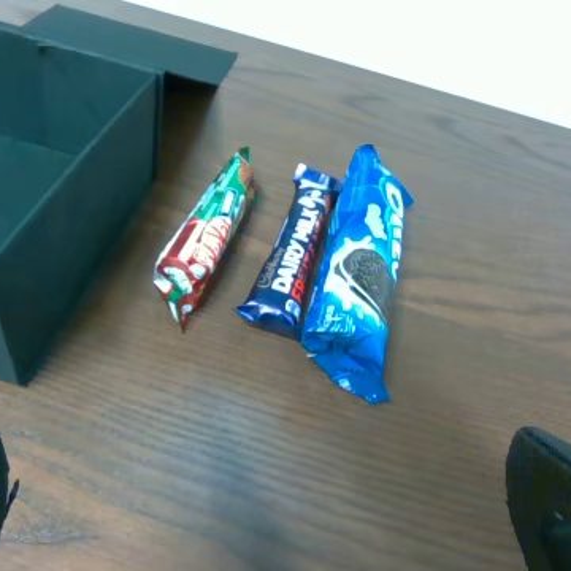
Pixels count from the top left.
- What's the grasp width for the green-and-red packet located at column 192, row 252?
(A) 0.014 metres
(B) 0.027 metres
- (B) 0.027 metres
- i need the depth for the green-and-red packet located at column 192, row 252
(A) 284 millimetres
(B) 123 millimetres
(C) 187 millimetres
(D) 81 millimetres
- (A) 284 millimetres
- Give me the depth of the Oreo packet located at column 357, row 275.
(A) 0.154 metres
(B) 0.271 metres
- (B) 0.271 metres
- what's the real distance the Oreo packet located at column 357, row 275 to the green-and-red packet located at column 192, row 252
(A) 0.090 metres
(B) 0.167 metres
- (A) 0.090 metres
